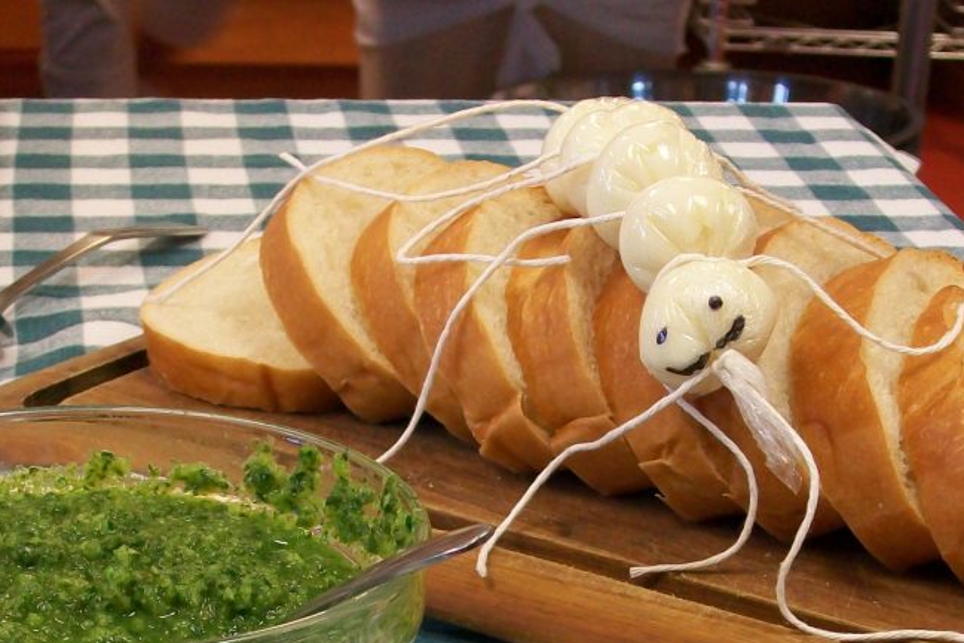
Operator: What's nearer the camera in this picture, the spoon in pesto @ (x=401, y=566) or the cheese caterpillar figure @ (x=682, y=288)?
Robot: Going with the spoon in pesto.
